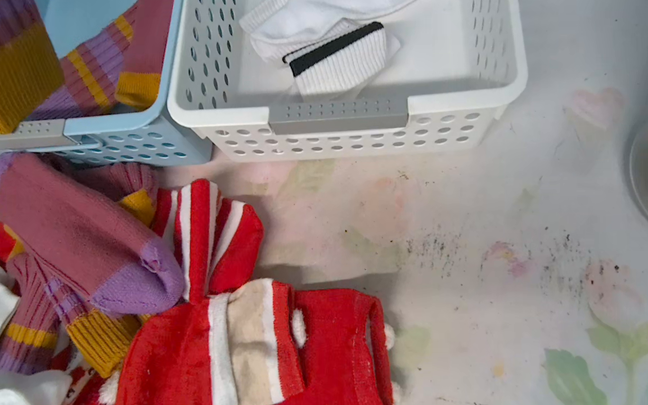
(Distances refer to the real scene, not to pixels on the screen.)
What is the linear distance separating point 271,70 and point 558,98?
23.2cm

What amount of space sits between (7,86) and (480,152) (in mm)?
298

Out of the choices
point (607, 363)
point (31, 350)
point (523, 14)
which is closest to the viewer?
point (607, 363)

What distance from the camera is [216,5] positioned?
30.8cm

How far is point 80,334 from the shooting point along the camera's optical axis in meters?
0.248

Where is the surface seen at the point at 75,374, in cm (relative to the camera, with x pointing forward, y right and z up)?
(24.7, -16.4, -10.6)

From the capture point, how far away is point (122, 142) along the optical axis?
27.4cm

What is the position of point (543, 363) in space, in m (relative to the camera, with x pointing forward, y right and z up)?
(0.239, 0.142, -0.098)

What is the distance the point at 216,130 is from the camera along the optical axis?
25.7 cm

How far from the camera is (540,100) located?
29.6 cm

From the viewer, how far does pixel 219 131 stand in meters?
0.258

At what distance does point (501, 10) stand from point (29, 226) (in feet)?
1.133

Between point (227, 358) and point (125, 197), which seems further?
point (125, 197)

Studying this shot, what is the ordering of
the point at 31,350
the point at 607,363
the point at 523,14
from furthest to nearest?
the point at 523,14
the point at 31,350
the point at 607,363

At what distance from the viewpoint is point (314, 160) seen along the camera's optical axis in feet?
1.013

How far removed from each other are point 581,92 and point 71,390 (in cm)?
41.3

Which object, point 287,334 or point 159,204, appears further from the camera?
point 159,204

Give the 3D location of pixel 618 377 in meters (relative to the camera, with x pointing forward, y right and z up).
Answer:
(0.230, 0.185, -0.103)

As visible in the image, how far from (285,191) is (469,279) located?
0.151 m

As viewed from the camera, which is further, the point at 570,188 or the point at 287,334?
the point at 570,188

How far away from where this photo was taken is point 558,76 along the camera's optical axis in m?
0.300

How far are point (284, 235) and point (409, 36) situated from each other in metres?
0.190

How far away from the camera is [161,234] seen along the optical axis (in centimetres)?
29.2
